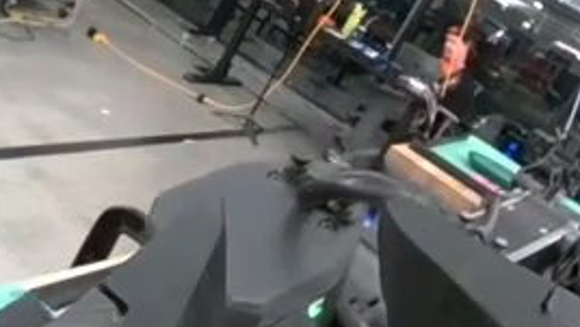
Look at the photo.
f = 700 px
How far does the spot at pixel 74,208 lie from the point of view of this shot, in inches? 98.3 inches
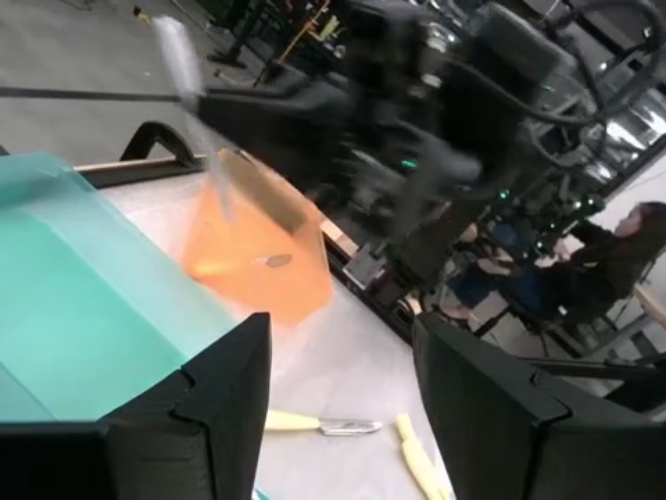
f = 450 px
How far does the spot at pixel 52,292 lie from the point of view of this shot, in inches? 14.7 inches
